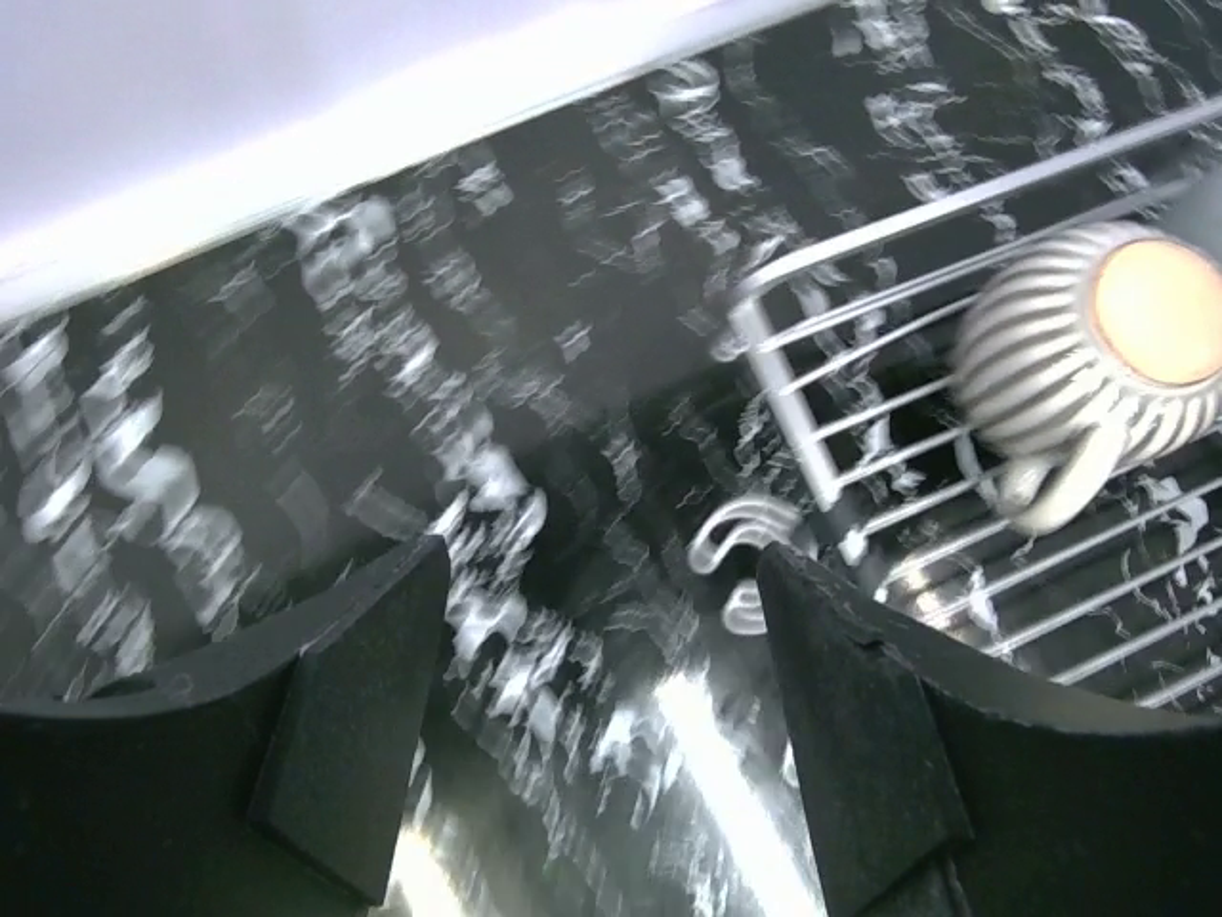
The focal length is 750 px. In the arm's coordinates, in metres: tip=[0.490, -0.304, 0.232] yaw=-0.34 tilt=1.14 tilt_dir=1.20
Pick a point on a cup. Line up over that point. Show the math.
Cup: pixel (1089, 344)
Where the gripper would land: (572, 627)
Error right in the image ≈ 0.185 m
Error up in the image ≈ 0.098 m
Image right, in the arm's axes = (cos(yaw), sin(yaw)) = (cos(-0.34), sin(-0.34)) = (0.943, -0.333)
Image up, in the arm's axes = (-sin(yaw), cos(yaw)) = (0.333, 0.943)
Move = error right × image right + error up × image up = 0.185 × (0.943, -0.333) + 0.098 × (0.333, 0.943) = (0.207, 0.031) m
Goal = tip + move = (0.490, -0.304) + (0.207, 0.031) = (0.697, -0.273) m
Length of the move = √(0.207² + 0.031²) = 0.209 m
Lined up before the move (within 0.02 m)? 0.209 ≥ 0.02, so no
